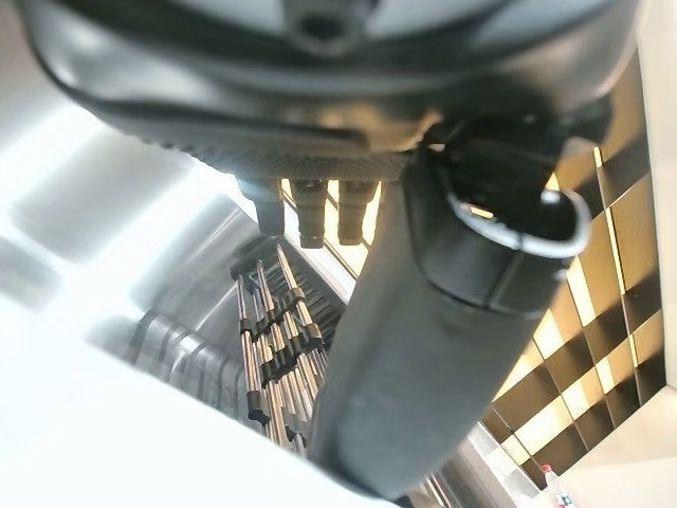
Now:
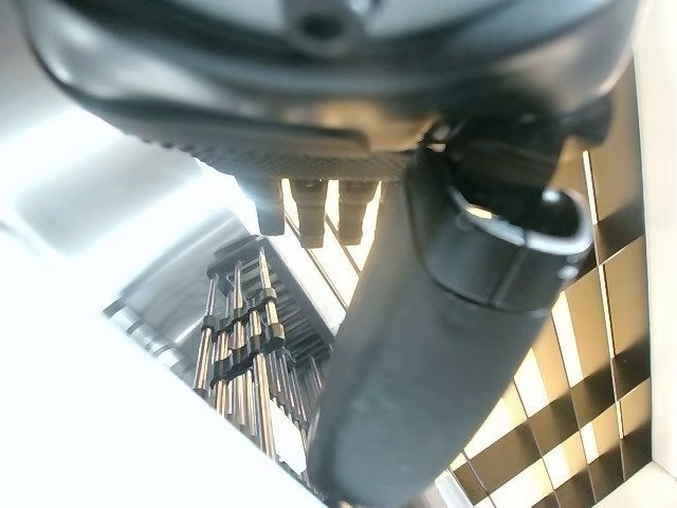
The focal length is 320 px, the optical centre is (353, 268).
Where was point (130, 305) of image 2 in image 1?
[162, 311]
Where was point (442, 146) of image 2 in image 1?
on the gripper
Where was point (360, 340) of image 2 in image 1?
on the gripper
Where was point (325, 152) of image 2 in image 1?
on the gripper
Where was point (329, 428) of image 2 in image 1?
on the gripper
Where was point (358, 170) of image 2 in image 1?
on the gripper
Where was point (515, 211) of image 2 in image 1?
on the gripper
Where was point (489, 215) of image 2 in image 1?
on the gripper
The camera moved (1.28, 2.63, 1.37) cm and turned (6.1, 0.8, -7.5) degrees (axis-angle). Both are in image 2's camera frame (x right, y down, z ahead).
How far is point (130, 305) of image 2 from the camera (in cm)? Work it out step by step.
In image 1: (162, 311)
Lens distortion: small
Corrected for the turn = (162, 311) rotated by (-6.1, -0.8, 7.5) degrees = (146, 320)
Parallax in x = 146 − 130 = 16 px
Pixels from centre = 146 − 353 = -207 px
Depth = (focal length × move right − pixels from centre × move ahead) ÷ parallax = (320 × 1.28 − (-207) × 1.37) ÷ 16 = (409.6 − (-283.59)) ÷ 16 = 693.19 ÷ 16 = 43.3 cm
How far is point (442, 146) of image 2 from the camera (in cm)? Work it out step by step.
In image 1: it moves with the camera, so can't triangulate
Estimated depth ≈ 5.7 cm
